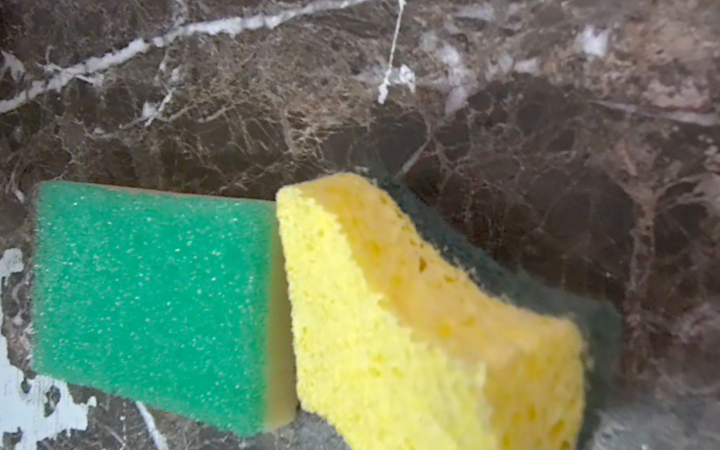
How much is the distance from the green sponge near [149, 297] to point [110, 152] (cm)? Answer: The distance is about 7.6 centimetres.
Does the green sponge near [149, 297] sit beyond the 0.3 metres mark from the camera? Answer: no
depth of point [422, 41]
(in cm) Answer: I'd say 16.6 centimetres.
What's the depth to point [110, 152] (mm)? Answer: Roughly 260 millimetres from the viewpoint.
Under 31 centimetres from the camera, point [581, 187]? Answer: yes
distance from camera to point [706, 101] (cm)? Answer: Roughly 11.6 centimetres from the viewpoint.
